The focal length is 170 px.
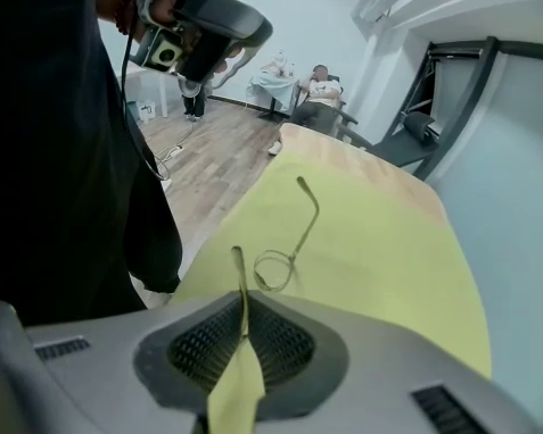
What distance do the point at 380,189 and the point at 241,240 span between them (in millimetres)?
470

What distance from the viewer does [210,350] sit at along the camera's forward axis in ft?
0.24

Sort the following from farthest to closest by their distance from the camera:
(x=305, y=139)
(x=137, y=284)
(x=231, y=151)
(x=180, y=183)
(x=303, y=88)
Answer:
(x=303, y=88) > (x=231, y=151) > (x=180, y=183) > (x=137, y=284) > (x=305, y=139)

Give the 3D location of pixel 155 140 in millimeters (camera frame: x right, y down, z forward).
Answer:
(-1286, -866, 1534)

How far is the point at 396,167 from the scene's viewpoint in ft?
2.22

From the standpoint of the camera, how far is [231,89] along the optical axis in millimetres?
2555

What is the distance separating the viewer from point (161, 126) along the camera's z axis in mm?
1741

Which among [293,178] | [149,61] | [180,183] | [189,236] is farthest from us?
[180,183]

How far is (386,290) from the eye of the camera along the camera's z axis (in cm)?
27.8

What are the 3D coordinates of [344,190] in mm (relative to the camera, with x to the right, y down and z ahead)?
(189, -67, 431)

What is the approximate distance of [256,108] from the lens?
8.999ft

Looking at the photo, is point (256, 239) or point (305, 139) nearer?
point (256, 239)

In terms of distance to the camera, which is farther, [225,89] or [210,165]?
[225,89]

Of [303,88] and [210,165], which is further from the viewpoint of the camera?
[303,88]

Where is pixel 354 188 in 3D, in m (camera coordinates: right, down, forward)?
(0.229, -0.077, 0.453)

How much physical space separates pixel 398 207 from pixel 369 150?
1.809 ft

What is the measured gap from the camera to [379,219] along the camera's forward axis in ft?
1.30

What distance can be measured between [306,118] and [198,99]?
4.958ft

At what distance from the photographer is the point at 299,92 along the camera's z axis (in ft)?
6.74

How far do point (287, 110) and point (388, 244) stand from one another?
2607 mm

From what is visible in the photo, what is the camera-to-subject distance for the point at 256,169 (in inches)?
64.11

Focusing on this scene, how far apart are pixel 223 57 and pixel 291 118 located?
7.011 ft

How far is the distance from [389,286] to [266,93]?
10.211 feet
